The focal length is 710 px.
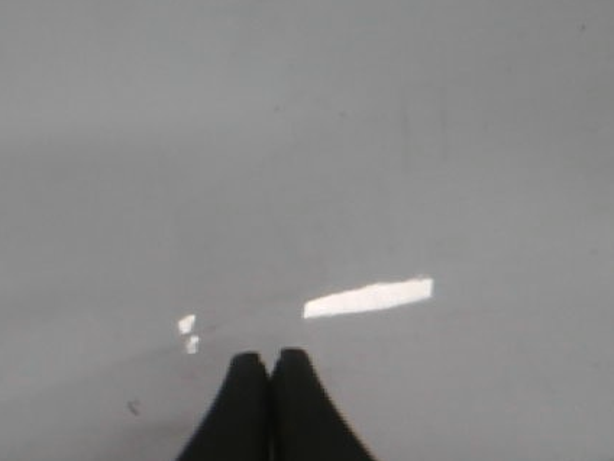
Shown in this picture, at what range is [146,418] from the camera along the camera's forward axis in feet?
0.490

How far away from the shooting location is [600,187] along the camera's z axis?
0.157 metres

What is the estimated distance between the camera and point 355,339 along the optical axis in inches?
6.01

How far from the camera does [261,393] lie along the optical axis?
0.097m

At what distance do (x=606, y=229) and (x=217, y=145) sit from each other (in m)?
0.085

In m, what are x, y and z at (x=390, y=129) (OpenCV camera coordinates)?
(0.018, -0.022, 0.154)

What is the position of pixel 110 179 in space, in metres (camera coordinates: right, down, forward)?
(-0.042, -0.011, 0.150)

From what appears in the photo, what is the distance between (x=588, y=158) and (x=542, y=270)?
0.026 metres

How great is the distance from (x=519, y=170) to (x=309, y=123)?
4.6 centimetres

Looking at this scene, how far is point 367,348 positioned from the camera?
0.153m

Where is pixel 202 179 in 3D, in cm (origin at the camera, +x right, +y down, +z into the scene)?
(-2.3, -1.1, 15.1)

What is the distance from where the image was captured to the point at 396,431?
6.01 inches

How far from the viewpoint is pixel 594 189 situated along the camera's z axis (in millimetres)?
157

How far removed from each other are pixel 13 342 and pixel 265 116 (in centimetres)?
7.2

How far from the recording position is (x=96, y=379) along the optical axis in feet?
0.488

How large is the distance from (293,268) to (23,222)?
0.191 ft

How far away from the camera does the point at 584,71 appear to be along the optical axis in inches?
6.18
